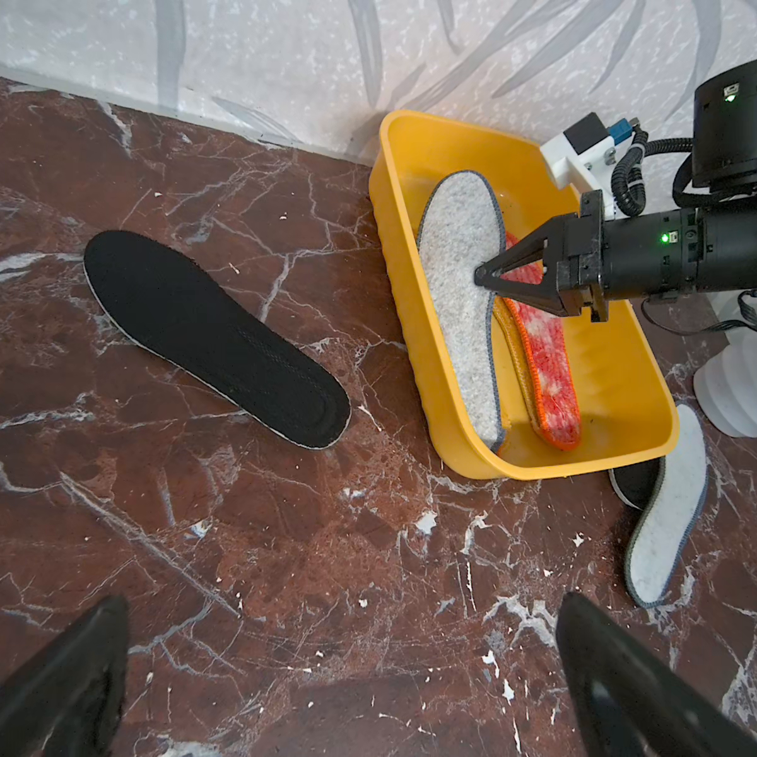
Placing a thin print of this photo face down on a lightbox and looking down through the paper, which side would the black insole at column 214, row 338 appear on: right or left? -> right
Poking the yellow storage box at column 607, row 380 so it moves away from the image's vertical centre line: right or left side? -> left
